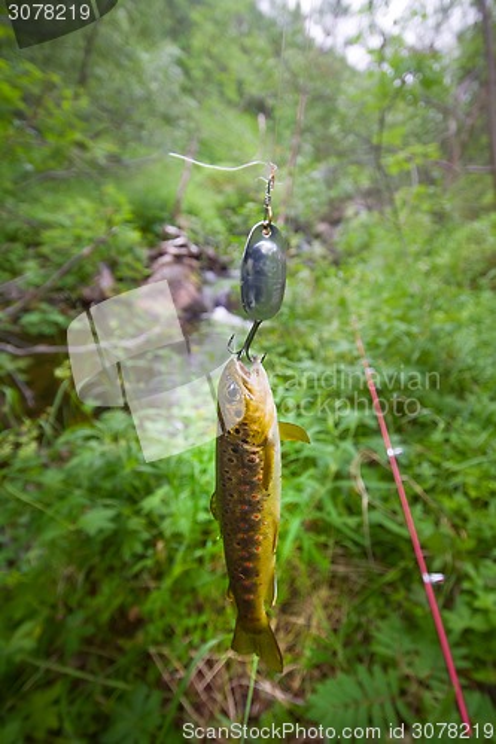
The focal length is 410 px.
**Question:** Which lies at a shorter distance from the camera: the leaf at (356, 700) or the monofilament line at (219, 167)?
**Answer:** monofilament line

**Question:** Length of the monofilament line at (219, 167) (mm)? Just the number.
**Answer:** 61

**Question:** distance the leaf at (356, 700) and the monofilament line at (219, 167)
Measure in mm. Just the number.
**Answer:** 572

